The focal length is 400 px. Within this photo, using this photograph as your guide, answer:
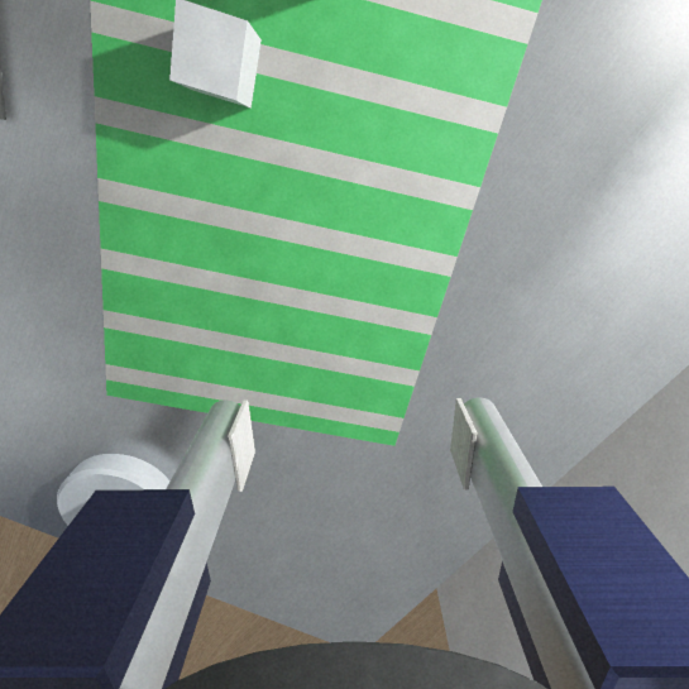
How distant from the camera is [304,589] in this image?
39.8cm

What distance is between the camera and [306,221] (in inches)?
9.91

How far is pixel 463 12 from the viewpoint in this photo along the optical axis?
0.208m

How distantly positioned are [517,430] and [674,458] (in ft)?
0.744

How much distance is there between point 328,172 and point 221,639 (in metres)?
2.255

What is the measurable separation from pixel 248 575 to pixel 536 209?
39.8 centimetres

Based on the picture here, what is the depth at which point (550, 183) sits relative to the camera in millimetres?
242

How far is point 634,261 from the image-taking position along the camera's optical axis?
261mm

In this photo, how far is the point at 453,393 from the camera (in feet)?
0.995

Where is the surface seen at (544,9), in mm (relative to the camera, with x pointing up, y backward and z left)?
(171, -208, -102)

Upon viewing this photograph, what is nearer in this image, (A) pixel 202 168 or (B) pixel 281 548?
(A) pixel 202 168

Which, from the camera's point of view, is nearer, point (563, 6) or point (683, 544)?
point (563, 6)

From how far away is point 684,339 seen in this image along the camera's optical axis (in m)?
0.284

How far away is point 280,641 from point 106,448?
6.618 feet

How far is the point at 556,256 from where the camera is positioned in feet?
0.853

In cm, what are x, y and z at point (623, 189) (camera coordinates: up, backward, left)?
(9.3, -24.3, -16.8)

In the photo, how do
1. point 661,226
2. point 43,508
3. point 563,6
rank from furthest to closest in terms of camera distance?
point 43,508
point 661,226
point 563,6

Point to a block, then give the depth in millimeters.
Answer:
(214, 53), 190 millimeters
